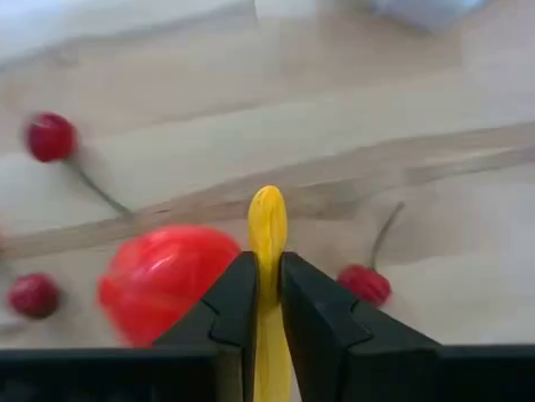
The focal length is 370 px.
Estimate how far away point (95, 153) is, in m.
0.20
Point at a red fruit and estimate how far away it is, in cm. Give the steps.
Location: (164, 280)
Opposite edges: (112, 320), (206, 226)
Apparent size = sqrt((206 - 112)^2 + (320 - 226)^2) = 133 px
Real size: about 5.4 cm
Depth = focal length * real size / apparent size = 370 * 5.4 / 133 = 15.0 cm
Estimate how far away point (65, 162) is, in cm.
19.6
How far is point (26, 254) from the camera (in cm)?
19.2
